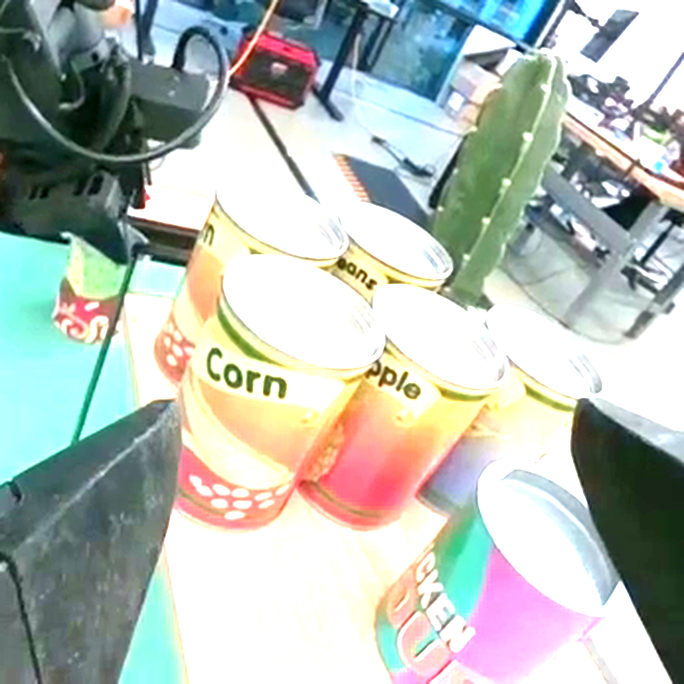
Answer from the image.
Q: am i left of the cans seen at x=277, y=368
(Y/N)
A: N
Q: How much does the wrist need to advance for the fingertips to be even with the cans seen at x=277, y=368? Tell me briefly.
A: About 0.112 m, forward only.
